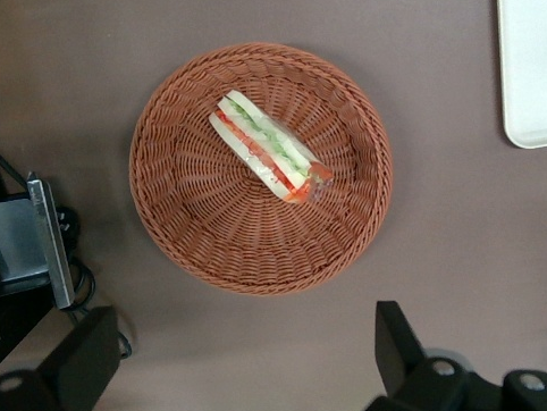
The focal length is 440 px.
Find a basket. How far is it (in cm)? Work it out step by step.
Location: (175, 212)
Edges: (129, 169), (390, 169)
Apparent span = 390 - 129 = 261 px
Physical span ≈ 28.9 cm
Distance = focal length * physical span / apparent span = 440 * 28.9 / 261 = 48.7 cm
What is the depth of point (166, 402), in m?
0.64
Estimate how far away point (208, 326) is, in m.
0.61
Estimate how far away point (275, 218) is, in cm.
55.0
